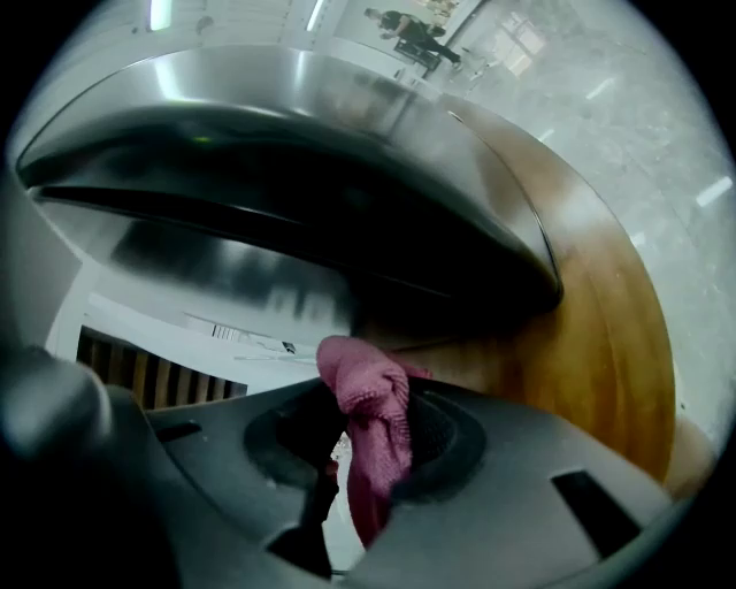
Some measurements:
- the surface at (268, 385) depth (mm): 839
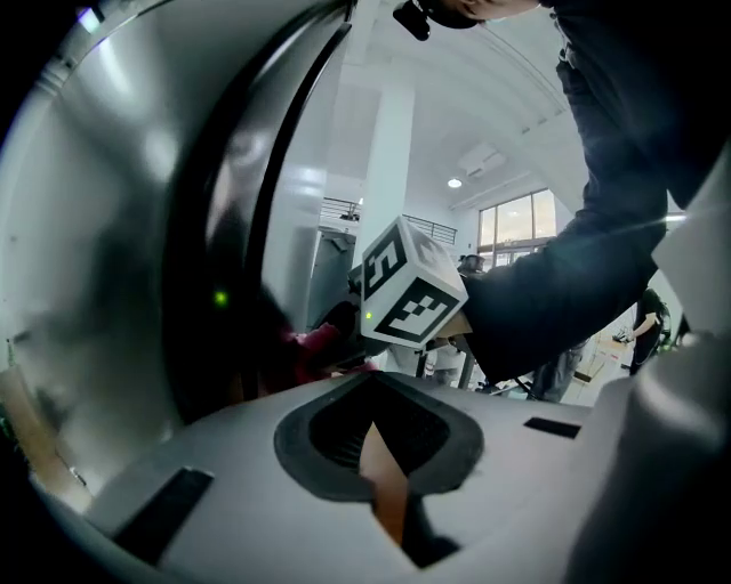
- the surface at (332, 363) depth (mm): 186
